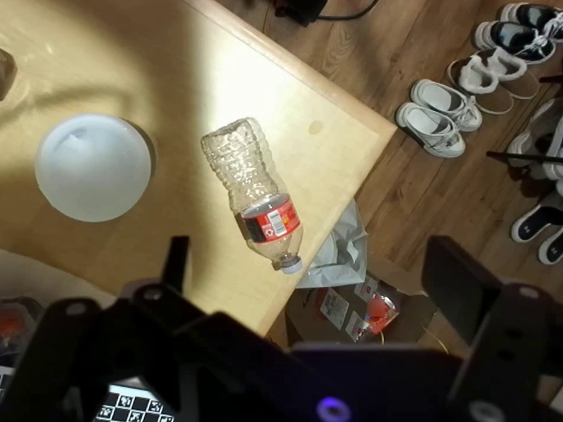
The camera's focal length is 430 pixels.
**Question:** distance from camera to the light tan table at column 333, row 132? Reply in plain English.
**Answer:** Maybe 56.5 cm.

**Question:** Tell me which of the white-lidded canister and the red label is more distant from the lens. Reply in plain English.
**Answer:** The red label is the more distant one.

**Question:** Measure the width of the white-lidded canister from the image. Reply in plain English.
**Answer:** That'd be about 8.4 cm.

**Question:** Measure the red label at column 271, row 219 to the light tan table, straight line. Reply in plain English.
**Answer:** Somewhere around 15.0 cm.

